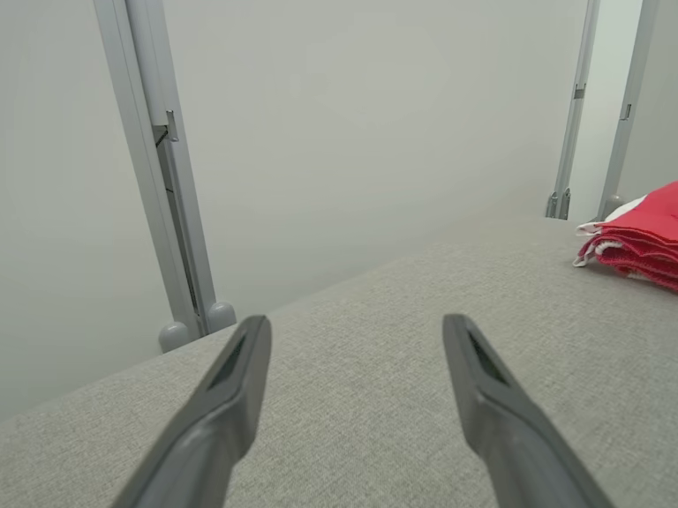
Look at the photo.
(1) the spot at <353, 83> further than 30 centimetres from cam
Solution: yes
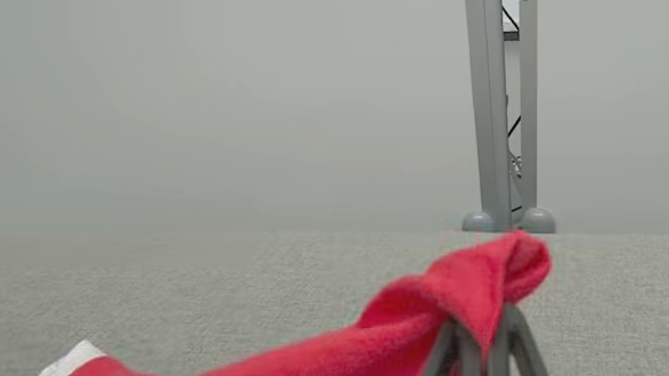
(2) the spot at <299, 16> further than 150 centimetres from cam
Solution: no
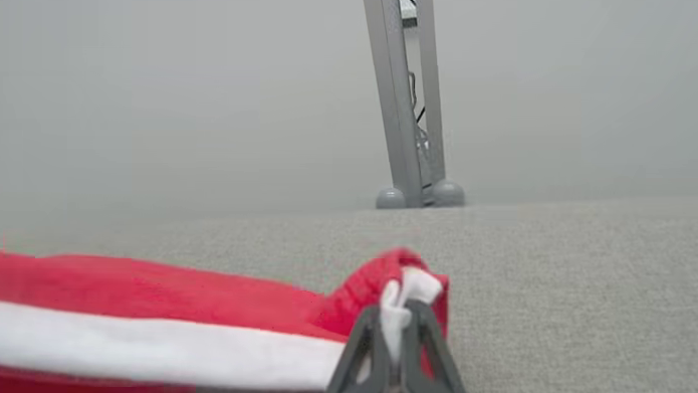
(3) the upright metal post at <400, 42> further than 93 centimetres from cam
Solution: no
